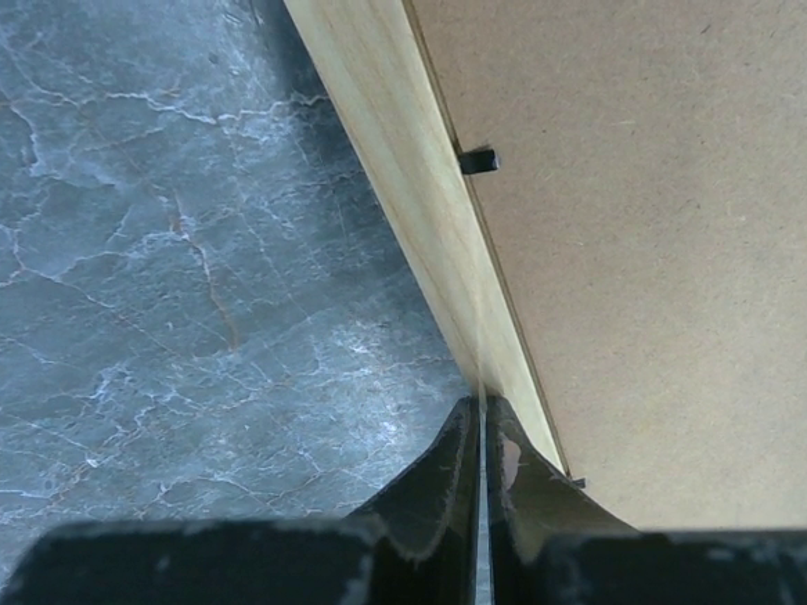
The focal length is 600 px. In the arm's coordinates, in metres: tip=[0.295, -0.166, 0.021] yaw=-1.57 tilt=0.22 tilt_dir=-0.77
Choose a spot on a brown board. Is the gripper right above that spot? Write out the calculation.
Brown board: pixel (771, 200)
Going straight down, the gripper lands at: (474, 368)
Error right in the image ~ 0.067 m
Error up in the image ~ 0.047 m
Image right, in the arm's axes = (cos(yaw), sin(yaw)) = (cos(-1.57), sin(-1.57)) = (0.001, -1.000)
Image up, in the arm's axes = (-sin(yaw), cos(yaw)) = (1.000, 0.001)
Move = error right * image right + error up * image up = 0.067 * (0.001, -1.000) + 0.047 * (1.000, 0.001) = (0.047, -0.067) m
New position = tip + move = (0.295, -0.166) + (0.047, -0.067) = (0.342, -0.233) m
Length of the move = sqrt(0.047**2 + (-0.067)**2) = 0.082 m
Lined up (within 0.02 m)? 0.082 >= 0.02, so no
